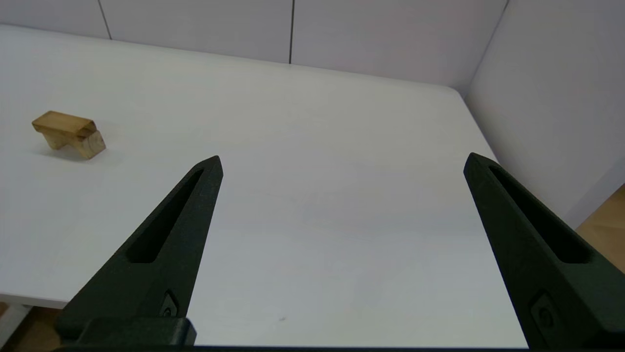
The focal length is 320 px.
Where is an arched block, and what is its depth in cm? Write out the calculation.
Location: (68, 133)
Opposite edges: (65, 145), (73, 116)
Apparent span = √((73 − 65)² + (145 − 116)²) = 30 px
True span ≈ 3.7 cm
Distance = focal length × true span / apparent span = 320 × 3.7 / 30 = 39.5 cm
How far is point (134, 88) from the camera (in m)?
0.53
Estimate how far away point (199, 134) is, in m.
0.45
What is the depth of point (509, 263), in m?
0.09
